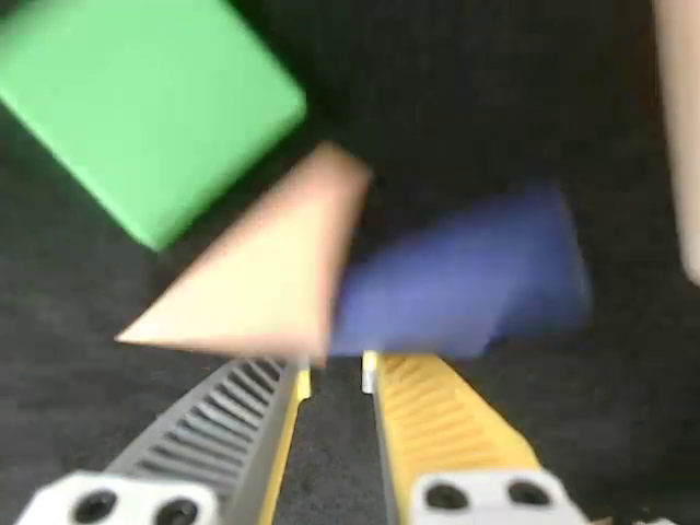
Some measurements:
The estimated depth of the spot at (187, 352) from the camera is 130 millimeters.
Looking at the spot at (67, 57) and the spot at (265, 194), the one further back is the spot at (265, 194).
The spot at (198, 422) appears at a camera distance of 93 millimeters.
Looking through the camera, the spot at (111, 103) is about 98 millimeters away.
The spot at (190, 434) has a depth from the camera of 90 millimeters.
Measured from the camera, the spot at (150, 242) is 109 millimeters away.
